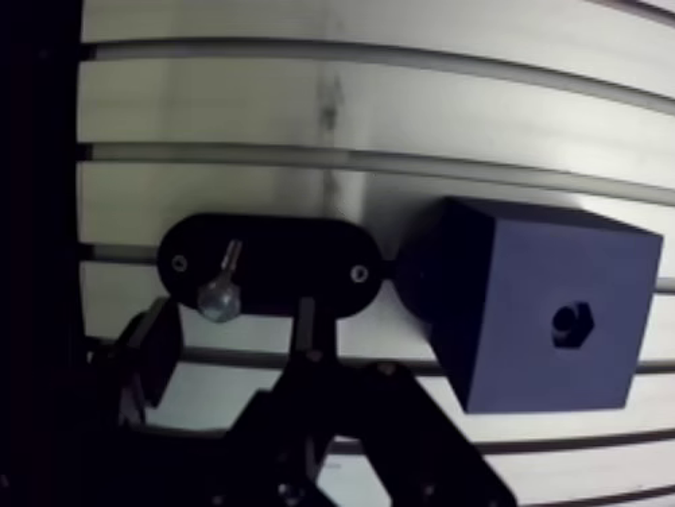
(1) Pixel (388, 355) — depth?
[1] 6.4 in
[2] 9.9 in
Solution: 2
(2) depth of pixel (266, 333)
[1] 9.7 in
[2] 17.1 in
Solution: 1
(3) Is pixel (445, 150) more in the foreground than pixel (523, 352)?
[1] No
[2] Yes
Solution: 1
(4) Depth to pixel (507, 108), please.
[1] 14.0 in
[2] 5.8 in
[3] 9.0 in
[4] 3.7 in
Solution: 3
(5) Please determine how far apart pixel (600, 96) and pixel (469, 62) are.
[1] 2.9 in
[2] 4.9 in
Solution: 1
